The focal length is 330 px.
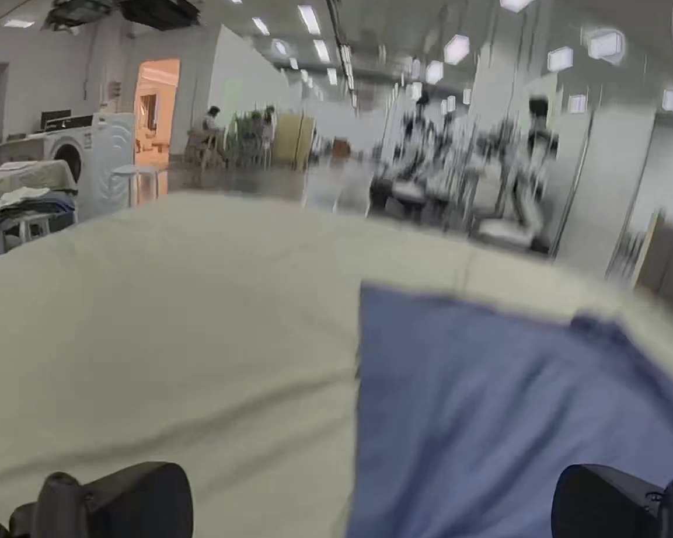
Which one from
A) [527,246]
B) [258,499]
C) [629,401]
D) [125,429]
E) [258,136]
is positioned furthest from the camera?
[258,136]

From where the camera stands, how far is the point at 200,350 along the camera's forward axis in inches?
12.89

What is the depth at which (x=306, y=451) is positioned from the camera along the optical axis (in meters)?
0.228

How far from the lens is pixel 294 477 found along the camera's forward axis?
205 mm

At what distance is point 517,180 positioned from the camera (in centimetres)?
253.9

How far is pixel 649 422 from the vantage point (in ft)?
0.868

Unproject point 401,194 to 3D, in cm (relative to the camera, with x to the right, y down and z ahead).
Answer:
(78.4, -92.4, 396.0)

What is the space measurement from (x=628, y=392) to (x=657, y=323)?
0.670 metres

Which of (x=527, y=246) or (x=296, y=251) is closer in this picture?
(x=296, y=251)

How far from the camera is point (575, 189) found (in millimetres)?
2997

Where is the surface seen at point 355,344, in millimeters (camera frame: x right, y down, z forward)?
(21, 88, 380)

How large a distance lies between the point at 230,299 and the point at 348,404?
23.8 centimetres

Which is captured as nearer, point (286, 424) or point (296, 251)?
point (286, 424)

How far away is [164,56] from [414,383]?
8545 millimetres

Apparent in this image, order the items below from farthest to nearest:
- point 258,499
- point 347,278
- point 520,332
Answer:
point 347,278 > point 520,332 > point 258,499

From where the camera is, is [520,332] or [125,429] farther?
[520,332]

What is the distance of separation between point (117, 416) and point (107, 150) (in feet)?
8.649

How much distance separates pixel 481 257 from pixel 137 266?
86.2 centimetres

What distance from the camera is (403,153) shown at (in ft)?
13.112

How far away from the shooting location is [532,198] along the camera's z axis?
8.327ft

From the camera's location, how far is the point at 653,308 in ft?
2.729

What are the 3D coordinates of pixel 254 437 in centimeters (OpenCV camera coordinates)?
(-6.8, 13.1, 23.5)

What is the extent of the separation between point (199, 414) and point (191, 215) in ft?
2.380
